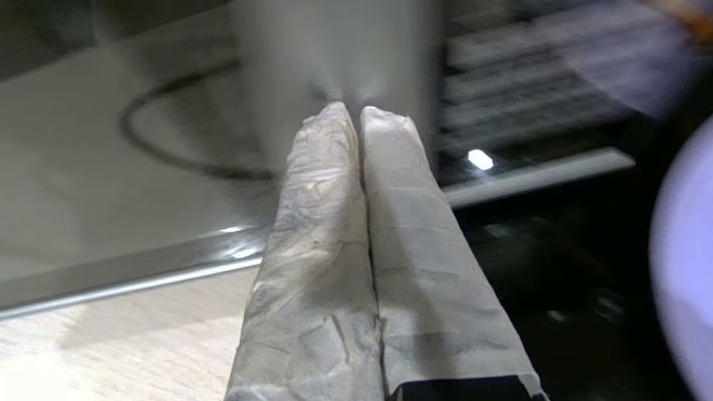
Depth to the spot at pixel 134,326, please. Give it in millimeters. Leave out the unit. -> 317
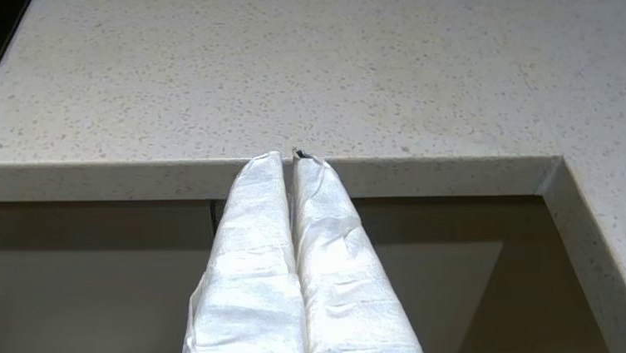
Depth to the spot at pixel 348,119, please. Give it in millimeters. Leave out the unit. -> 351
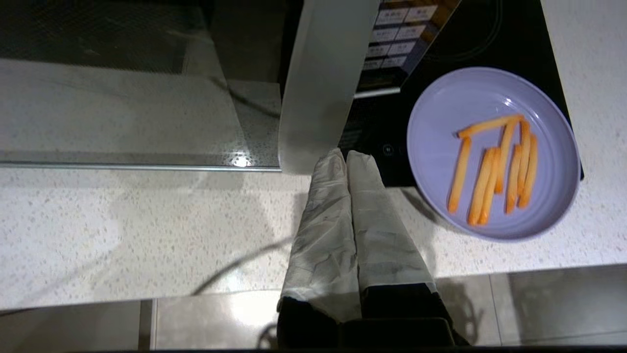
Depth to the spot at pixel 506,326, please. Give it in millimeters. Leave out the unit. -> 1131
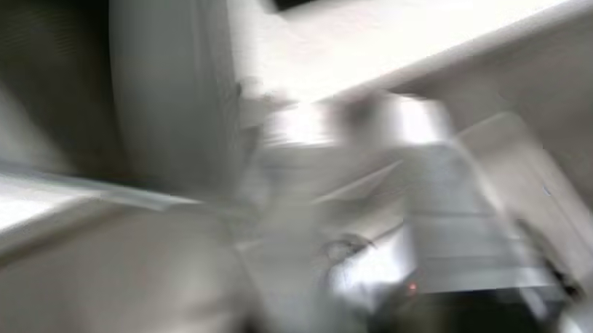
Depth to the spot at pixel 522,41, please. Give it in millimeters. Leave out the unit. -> 454
